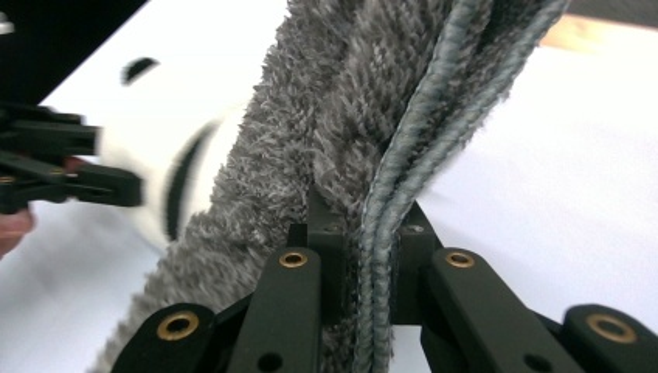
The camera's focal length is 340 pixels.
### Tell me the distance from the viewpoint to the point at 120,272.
11.7 in

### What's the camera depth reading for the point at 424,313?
3.0 in

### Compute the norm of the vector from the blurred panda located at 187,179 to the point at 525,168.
9.1 in

